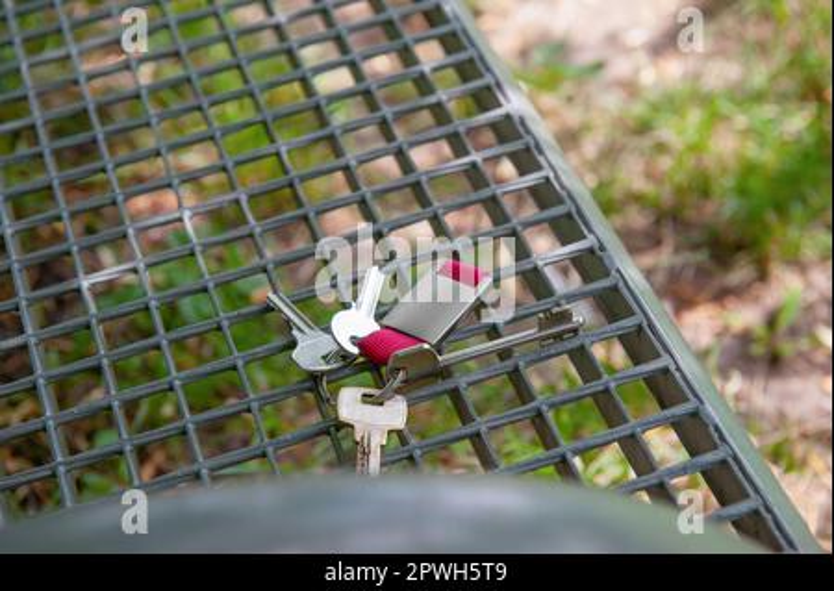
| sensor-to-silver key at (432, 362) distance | 69 cm |
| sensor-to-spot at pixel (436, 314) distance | 71 cm |
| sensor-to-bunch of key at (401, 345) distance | 69 cm |
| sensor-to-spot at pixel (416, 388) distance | 70 cm |
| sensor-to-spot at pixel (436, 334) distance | 70 cm |
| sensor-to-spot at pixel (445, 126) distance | 81 cm |
